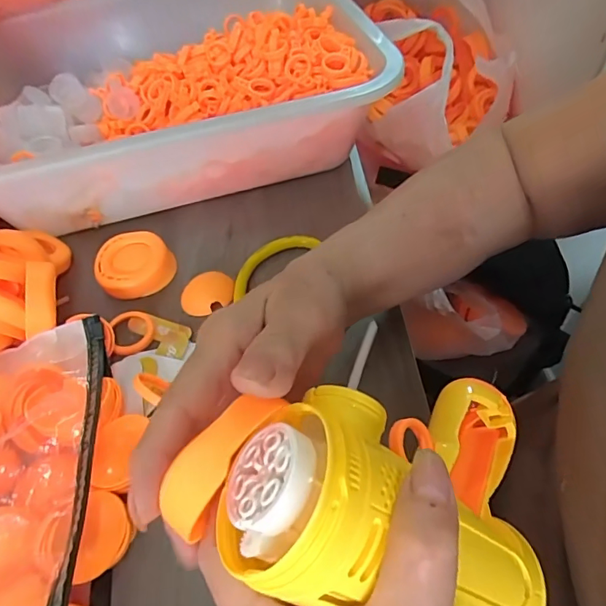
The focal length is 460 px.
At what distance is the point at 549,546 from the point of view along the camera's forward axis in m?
0.236

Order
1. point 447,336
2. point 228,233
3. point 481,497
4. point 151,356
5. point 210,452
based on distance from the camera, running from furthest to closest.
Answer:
1. point 447,336
2. point 228,233
3. point 151,356
4. point 481,497
5. point 210,452

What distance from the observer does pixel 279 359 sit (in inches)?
6.49

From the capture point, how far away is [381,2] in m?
0.765

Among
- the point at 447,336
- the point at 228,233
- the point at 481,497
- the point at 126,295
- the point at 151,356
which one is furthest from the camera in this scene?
the point at 447,336

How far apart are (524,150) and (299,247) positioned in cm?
16.9

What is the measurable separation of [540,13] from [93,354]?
62.2 centimetres

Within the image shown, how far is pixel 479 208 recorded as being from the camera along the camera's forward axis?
0.287 metres

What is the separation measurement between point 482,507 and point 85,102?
0.480 meters

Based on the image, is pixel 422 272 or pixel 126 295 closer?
pixel 422 272

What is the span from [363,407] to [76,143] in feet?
1.317

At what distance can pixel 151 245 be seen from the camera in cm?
36.6

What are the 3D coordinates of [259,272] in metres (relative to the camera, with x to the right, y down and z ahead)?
(-0.034, -0.023, 0.364)

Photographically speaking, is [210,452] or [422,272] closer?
[210,452]

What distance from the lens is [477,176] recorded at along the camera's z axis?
28.8 centimetres

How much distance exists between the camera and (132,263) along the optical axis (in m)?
0.354

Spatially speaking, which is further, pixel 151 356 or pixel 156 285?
pixel 156 285

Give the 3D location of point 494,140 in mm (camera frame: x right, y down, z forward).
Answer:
(124, -105, 308)

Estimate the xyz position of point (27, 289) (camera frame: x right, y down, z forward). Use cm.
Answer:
(-18.0, -0.9, 29.9)

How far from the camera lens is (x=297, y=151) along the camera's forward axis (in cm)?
39.2

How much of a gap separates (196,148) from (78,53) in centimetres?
27.5

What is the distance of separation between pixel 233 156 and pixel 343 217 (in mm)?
105

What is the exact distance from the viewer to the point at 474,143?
0.312m
